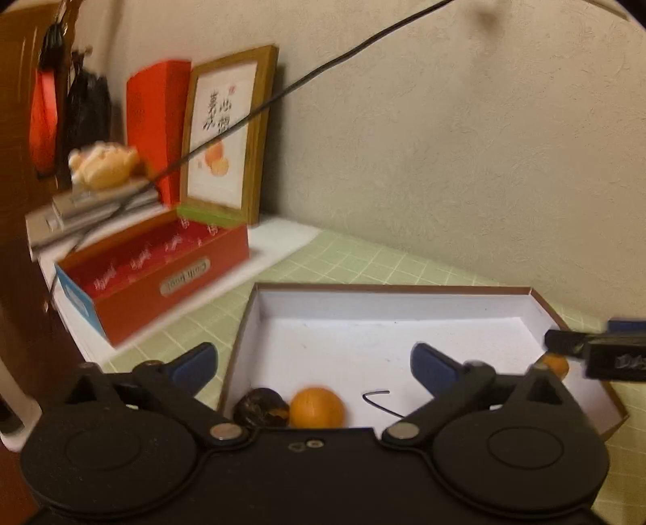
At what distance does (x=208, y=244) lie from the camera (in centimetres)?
35.2

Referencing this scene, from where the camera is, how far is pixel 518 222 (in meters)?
0.370

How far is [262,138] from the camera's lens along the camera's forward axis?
491mm

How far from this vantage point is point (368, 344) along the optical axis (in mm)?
288

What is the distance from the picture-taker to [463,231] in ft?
1.398

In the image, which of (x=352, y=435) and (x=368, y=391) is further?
(x=368, y=391)

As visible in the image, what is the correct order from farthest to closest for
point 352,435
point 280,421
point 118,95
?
point 118,95 → point 280,421 → point 352,435

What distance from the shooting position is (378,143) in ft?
1.460

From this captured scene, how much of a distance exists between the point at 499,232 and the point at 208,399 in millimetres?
436

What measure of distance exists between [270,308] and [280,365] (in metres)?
0.070

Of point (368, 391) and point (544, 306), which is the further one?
point (544, 306)

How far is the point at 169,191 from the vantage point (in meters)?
0.648

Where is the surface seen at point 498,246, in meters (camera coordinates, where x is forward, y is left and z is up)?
(0.401, -0.279, 0.042)

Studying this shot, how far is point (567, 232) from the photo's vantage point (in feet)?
1.069

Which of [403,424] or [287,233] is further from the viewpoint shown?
[287,233]

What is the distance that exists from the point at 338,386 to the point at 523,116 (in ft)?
1.371

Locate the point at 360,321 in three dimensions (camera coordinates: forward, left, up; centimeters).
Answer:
(31.7, -4.6, -5.0)

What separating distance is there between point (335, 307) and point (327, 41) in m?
0.446

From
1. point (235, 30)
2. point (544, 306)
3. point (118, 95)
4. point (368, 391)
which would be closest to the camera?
point (368, 391)

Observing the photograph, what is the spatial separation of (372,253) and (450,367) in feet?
1.178

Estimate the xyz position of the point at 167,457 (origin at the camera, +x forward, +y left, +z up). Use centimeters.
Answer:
(4.7, 3.0, -3.7)

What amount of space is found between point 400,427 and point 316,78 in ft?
1.779

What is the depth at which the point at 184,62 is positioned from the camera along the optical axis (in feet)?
1.738
